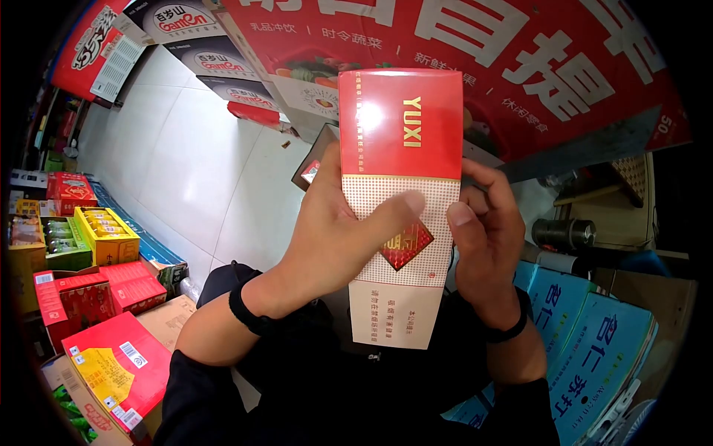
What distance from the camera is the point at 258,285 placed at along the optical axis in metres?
0.18

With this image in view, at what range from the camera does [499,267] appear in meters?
0.15

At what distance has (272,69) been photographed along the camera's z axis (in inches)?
11.26

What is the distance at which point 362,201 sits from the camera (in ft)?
0.56

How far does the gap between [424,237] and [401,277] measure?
0.141ft

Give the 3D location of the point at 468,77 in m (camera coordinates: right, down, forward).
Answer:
(0.109, -0.141, 0.170)

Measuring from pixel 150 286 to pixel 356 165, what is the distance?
0.77 metres

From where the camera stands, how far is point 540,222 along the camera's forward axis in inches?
26.52

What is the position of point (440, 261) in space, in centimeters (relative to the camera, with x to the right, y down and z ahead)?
(6.8, 3.2, 17.6)

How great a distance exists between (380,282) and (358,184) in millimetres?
89

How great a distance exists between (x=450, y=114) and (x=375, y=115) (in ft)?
0.17

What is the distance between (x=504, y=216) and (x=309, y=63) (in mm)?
292

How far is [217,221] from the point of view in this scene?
717 mm

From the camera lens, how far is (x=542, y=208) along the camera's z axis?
0.73m

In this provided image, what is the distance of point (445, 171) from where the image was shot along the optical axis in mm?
148

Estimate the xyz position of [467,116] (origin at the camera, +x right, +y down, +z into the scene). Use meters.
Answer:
(0.139, -0.132, 0.239)

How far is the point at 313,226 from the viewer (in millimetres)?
166

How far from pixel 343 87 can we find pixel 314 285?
0.15 metres
